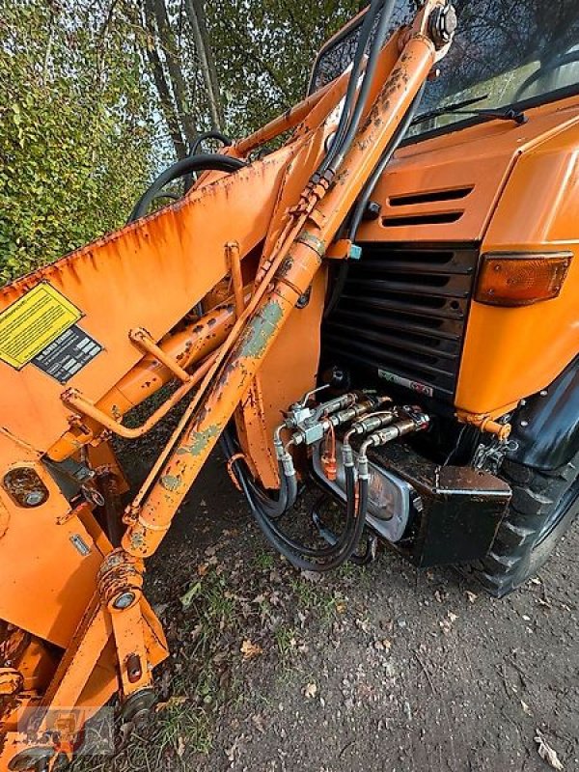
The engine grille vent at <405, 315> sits 134 centimetres from the camera.
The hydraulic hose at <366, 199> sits 127 centimetres from the camera.
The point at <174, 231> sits 111 centimetres from the camera.
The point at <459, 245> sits 114 centimetres from the camera.
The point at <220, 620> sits 165 centimetres from the camera.
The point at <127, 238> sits 107 centimetres from the camera.
